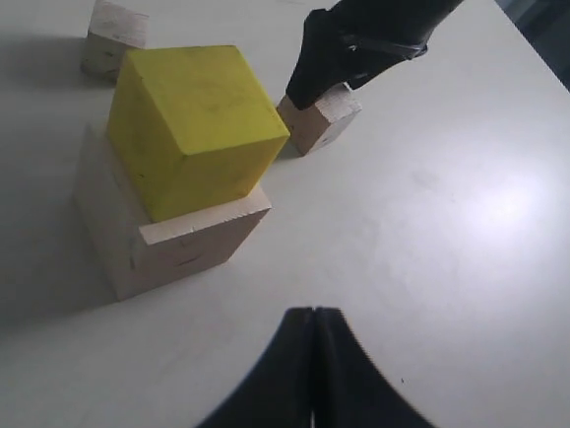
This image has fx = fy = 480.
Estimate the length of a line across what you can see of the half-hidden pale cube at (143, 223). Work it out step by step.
True size ~ 10.4 cm
Endpoints: (74, 195), (228, 258)
Size in pixels = sqrt((228 - 74)**2 + (258 - 195)**2) = 166 px
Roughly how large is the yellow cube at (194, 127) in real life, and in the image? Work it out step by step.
True size ~ 8.6 cm
Endpoints: (154, 49), (232, 200)
Size in pixels = sqrt((232 - 154)**2 + (200 - 49)**2) = 170 px
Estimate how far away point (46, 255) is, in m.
0.293
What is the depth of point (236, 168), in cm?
24.1
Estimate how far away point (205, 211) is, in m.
0.266
